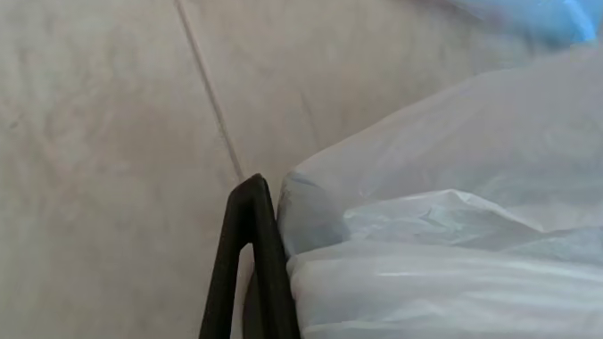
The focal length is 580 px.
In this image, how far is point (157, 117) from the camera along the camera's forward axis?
36.7cm

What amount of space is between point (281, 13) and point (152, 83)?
0.359ft

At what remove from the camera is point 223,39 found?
1.293 ft

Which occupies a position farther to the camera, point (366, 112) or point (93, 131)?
point (366, 112)

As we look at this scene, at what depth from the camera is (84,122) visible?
34.3cm

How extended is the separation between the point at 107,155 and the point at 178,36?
3.66 inches

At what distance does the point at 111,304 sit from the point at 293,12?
9.36 inches

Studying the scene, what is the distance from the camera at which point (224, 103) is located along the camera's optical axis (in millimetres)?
392

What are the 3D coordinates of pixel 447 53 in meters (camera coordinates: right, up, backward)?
(0.115, 0.094, -0.499)

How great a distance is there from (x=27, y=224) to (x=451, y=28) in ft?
1.18

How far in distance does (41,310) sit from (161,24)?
19.5 cm

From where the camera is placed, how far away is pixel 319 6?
43.5cm

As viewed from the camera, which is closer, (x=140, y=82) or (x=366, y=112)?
(x=140, y=82)

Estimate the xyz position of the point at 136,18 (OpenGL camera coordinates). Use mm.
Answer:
(-106, 96, -366)

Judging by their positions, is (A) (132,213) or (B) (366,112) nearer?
(A) (132,213)

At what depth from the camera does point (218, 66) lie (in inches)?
15.40

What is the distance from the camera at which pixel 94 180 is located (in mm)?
343

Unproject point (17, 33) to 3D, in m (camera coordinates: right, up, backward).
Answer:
(-0.167, 0.080, -0.328)

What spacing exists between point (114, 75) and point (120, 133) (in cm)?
3.6

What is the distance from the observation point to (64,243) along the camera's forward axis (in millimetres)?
330

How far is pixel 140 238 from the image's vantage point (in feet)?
1.16
